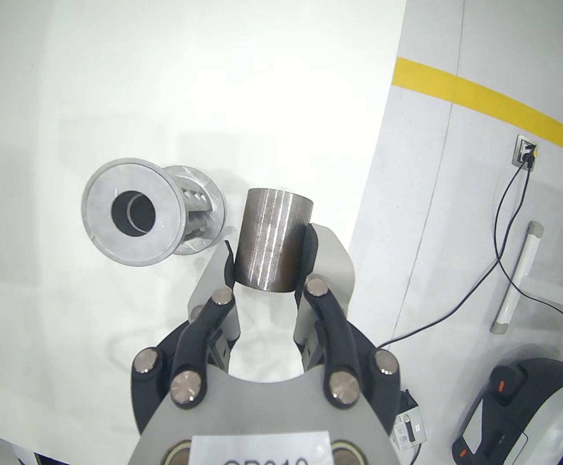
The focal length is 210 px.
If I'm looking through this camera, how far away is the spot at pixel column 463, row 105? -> 25.6 in
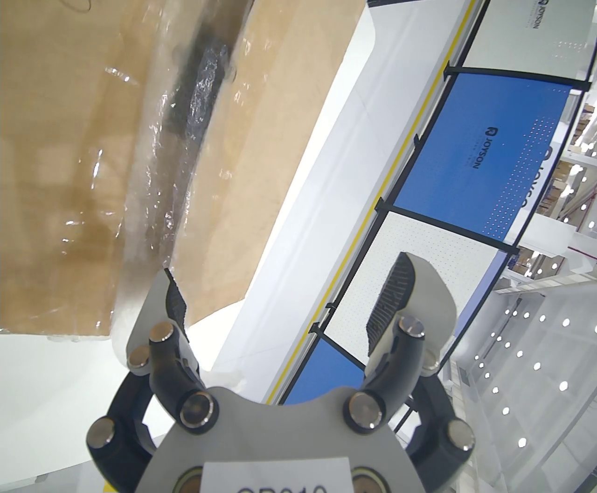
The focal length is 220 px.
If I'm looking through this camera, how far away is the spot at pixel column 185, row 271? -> 6.4 in
